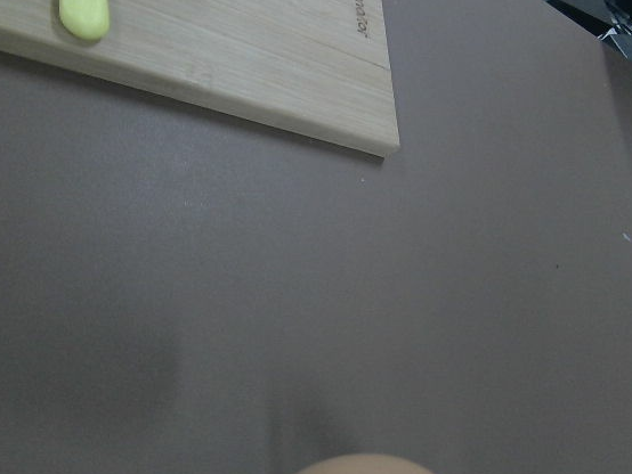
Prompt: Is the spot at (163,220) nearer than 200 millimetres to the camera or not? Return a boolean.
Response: false

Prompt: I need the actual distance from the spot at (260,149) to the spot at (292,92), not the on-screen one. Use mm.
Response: 41 millimetres

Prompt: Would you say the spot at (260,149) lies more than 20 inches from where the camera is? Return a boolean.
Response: false

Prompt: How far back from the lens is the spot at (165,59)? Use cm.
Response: 27.6 centimetres

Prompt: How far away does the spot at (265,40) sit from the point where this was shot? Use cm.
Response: 32.1 centimetres

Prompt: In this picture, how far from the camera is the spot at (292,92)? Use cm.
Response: 32.0 centimetres

